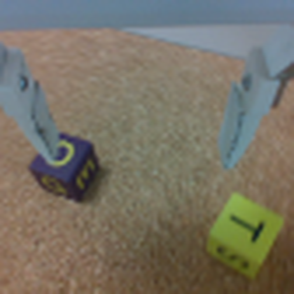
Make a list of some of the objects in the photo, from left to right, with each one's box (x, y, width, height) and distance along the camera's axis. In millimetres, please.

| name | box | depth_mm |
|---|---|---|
| purple letter cube | [32, 133, 66, 70] | 263 |
| yellow letter cube | [206, 192, 78, 84] | 226 |

